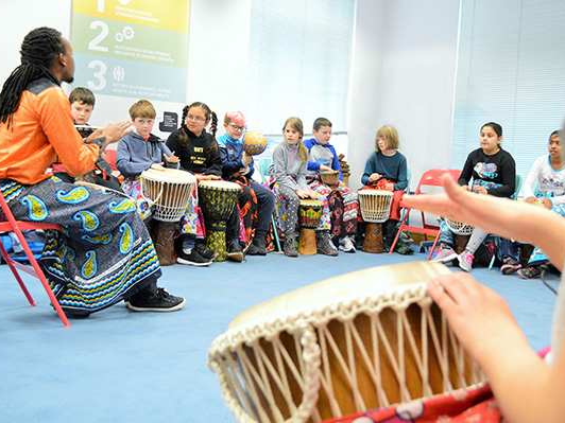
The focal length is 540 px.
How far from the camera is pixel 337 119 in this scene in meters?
6.65

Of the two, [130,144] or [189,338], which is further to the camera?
[130,144]

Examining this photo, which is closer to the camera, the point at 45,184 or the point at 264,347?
the point at 264,347

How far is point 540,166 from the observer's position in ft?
15.5

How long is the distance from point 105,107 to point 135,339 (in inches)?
122

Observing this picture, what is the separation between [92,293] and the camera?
2.45 meters

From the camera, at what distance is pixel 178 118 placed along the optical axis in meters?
5.22

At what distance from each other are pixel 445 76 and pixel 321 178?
217 centimetres

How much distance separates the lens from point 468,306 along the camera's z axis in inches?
21.4

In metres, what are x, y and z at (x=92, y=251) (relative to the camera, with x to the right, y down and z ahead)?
(-0.85, 0.18, 2.46)

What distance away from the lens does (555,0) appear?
5.53 metres

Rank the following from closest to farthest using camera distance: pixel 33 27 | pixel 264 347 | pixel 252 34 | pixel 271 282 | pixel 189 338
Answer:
1. pixel 264 347
2. pixel 189 338
3. pixel 271 282
4. pixel 33 27
5. pixel 252 34

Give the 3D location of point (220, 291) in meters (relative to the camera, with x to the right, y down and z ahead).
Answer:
(-0.37, 0.47, 3.23)

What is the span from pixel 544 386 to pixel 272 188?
15.8 feet

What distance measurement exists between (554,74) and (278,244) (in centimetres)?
335

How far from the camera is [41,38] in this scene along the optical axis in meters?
2.36

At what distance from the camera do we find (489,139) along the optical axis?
4796 mm

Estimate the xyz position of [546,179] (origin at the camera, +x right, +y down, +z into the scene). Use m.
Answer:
(2.29, -0.28, 4.67)

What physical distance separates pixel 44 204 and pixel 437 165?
197 inches

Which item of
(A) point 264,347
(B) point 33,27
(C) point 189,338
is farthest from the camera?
(B) point 33,27

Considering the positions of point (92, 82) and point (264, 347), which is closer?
point (264, 347)

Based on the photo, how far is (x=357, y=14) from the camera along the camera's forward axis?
6633 mm

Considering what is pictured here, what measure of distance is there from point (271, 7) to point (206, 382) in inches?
194
